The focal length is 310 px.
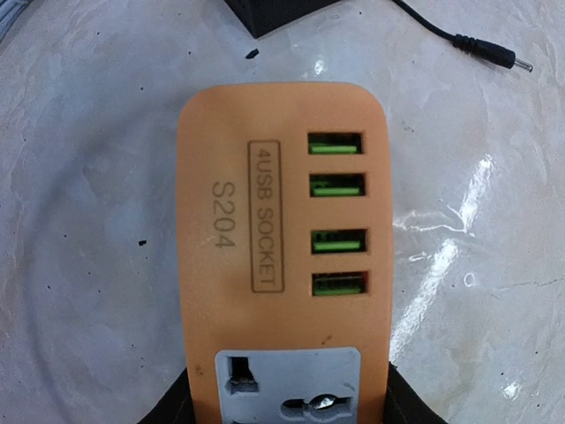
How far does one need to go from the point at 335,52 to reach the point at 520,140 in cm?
8.3

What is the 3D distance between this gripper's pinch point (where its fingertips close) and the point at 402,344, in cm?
4.1

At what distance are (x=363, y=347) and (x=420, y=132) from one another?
7.4 cm

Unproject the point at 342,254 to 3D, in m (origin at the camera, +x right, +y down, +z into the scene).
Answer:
(0.012, 0.009, 0.065)

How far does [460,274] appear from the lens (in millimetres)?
98

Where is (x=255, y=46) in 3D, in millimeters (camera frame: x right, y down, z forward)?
(-10, -59, 100)

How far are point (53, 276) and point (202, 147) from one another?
0.289ft

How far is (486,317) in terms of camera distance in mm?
98

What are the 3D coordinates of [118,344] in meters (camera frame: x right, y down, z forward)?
(-0.060, 0.048, 0.097)

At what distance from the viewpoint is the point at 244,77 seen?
0.099 metres

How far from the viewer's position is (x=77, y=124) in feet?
0.323

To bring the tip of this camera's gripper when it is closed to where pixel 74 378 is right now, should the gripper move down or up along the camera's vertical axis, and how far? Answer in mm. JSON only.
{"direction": "down", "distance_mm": 18}

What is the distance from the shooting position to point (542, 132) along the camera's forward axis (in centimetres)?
10.0

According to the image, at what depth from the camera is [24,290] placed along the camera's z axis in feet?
0.317

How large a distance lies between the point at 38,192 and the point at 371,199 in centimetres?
12.1

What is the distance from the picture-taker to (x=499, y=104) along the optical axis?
100 mm

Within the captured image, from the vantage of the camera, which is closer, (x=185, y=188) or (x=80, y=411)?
(x=185, y=188)

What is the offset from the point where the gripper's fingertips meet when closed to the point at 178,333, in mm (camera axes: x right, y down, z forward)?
(-37, -10, 3)

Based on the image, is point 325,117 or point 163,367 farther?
point 163,367

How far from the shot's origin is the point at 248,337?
64mm

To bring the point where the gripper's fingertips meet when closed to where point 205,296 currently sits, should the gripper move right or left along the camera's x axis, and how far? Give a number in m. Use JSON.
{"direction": "left", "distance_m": 0.018}

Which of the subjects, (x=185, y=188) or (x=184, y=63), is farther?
(x=184, y=63)

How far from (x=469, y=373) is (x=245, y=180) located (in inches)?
4.43

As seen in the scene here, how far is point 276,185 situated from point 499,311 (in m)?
0.102

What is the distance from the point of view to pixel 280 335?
0.211 ft
